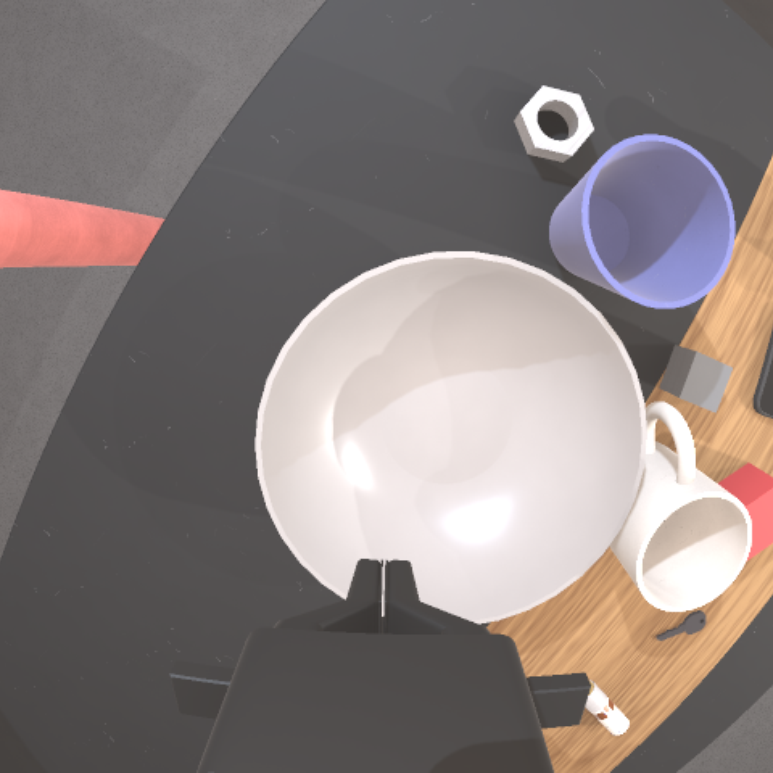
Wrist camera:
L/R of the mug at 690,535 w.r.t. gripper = right
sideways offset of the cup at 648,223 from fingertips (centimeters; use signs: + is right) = 15
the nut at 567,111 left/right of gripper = right
